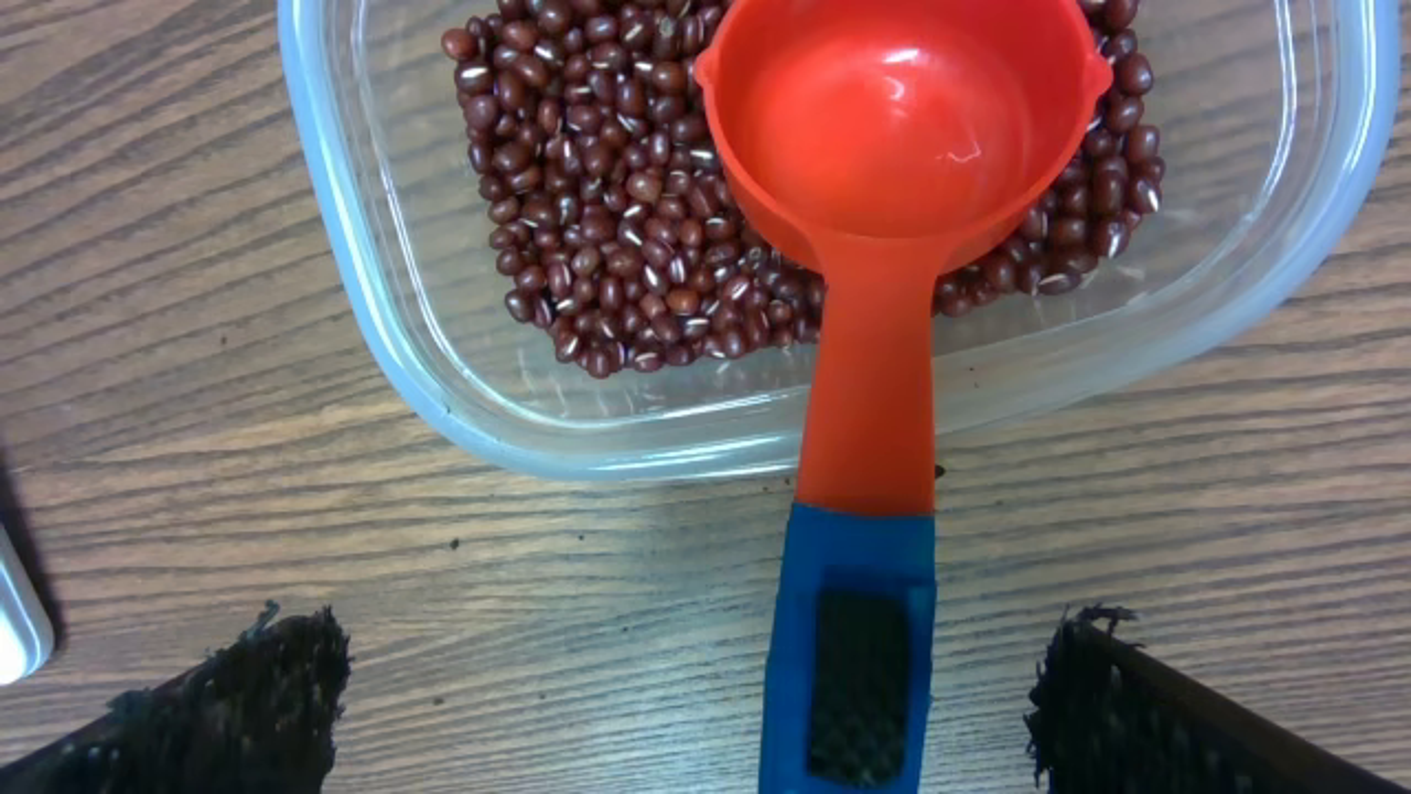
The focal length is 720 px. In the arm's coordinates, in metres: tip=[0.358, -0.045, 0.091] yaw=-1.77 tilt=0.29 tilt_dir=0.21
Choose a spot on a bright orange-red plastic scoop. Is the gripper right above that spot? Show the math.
Bright orange-red plastic scoop: at (898, 109)
Where the gripper would land: (744, 468)
Error right in the image ≈ 0.030 m
Error up in the image ≈ 0.082 m
Image right, in the arm's axes = (cos(yaw), sin(yaw)) = (cos(-1.77), sin(-1.77)) = (-0.198, -0.980)
Image up, in the arm's axes = (-sin(yaw), cos(yaw)) = (0.980, -0.198)
Move = error right × image right + error up × image up = 0.030 × (-0.198, -0.980) + 0.082 × (0.980, -0.198) = (0.074, -0.046) m
New position = tip + move = (0.358, -0.045) + (0.074, -0.046) = (0.432, -0.091) m
Length of the move = √(0.074² + (-0.046)²) = 0.087 m
Lined up (within 0.02 m)? 0.087 ≥ 0.02, so no
